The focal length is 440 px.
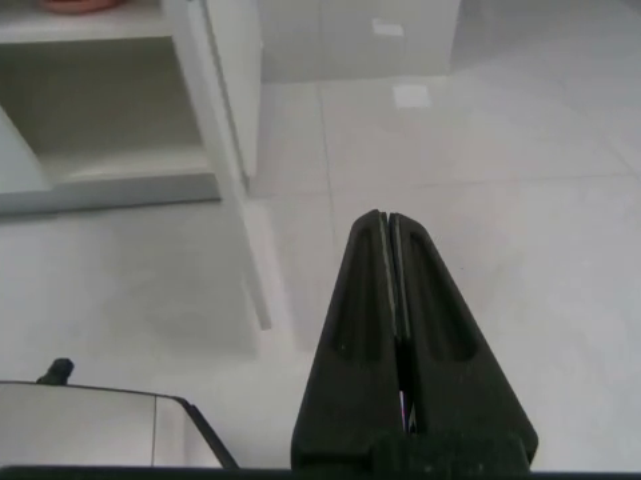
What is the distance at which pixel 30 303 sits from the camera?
88.6 cm

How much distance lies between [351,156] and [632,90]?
0.898 meters

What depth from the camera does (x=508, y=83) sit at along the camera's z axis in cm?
127.2

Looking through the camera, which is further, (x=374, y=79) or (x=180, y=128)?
(x=374, y=79)

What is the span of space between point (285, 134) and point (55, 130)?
1.721 feet

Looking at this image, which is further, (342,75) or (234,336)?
(342,75)

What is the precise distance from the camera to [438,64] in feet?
4.258

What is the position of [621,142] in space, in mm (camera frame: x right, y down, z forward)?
(795, -260, 1081)

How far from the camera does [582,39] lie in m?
1.418

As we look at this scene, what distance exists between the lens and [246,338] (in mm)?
801

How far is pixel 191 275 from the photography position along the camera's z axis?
89.9 cm

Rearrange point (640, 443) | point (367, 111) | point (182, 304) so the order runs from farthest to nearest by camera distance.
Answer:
point (367, 111), point (182, 304), point (640, 443)

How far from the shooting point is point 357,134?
1.155m

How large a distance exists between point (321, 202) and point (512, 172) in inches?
18.72

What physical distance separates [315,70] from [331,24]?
5.63 inches

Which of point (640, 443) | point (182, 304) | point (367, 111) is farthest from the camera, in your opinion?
point (367, 111)

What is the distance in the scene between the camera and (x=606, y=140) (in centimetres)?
108.8

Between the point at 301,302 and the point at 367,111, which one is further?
the point at 367,111

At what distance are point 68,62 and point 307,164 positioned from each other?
707 millimetres

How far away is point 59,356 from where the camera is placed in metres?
0.808

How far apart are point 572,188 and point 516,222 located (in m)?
0.192

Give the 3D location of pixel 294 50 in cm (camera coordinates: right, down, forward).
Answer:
(-7.4, -55.1, 126.1)

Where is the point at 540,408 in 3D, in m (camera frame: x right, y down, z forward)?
(0.362, 0.279, 0.686)
